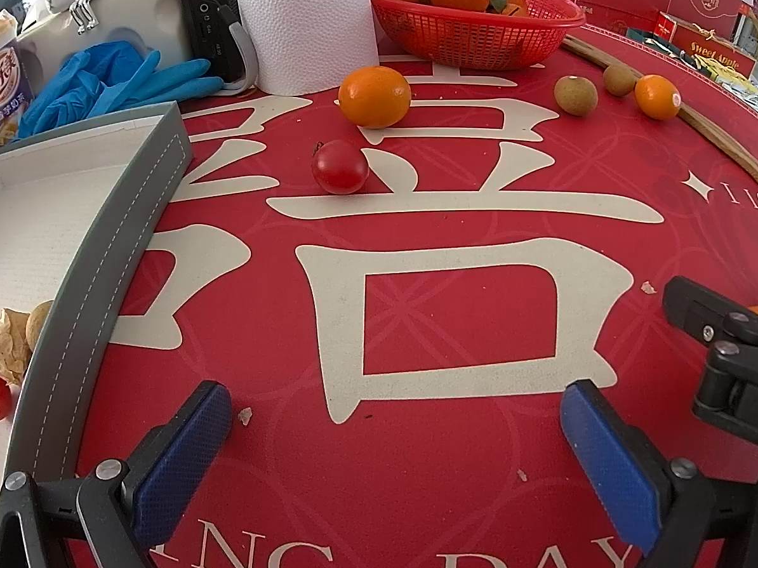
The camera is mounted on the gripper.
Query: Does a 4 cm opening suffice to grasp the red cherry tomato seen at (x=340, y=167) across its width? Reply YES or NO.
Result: YES.
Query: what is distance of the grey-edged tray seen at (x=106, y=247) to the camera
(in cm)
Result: 11.9 cm.
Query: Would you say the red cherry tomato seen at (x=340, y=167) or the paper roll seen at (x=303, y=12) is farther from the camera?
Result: The paper roll.
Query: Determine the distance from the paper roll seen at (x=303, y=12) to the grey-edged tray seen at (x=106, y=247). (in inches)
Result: 6.3 in.
